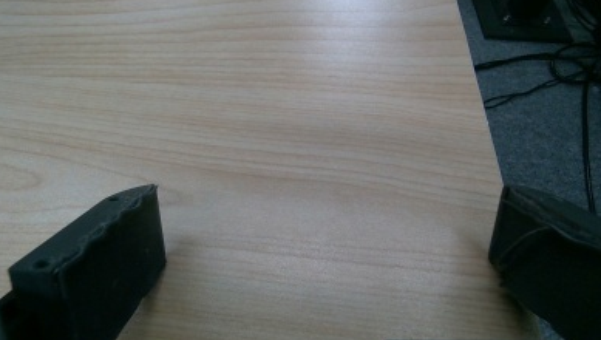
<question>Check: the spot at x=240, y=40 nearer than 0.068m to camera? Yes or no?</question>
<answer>No</answer>
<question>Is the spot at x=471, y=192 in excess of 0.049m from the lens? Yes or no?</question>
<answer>Yes</answer>
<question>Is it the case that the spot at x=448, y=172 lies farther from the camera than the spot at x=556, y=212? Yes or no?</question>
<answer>Yes</answer>
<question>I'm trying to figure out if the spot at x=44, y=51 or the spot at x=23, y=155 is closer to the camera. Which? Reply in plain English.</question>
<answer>The spot at x=23, y=155 is closer to the camera.</answer>
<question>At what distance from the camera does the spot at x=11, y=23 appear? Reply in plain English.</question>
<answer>I'd say 0.156m.</answer>
